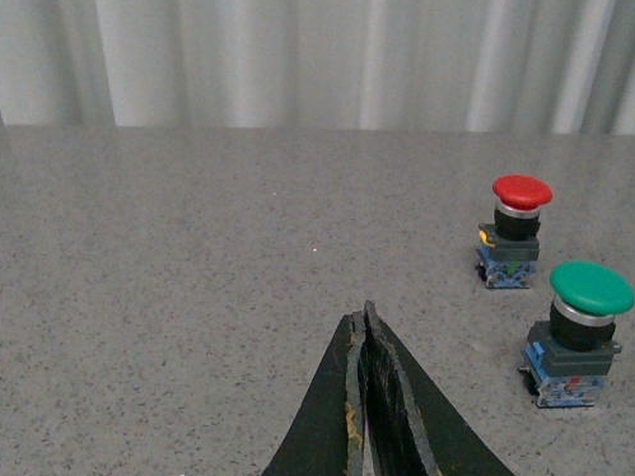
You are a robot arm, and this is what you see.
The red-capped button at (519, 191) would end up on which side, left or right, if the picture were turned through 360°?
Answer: Right
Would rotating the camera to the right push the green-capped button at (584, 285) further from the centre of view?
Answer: No
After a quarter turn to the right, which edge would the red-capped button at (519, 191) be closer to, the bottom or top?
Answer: Bottom
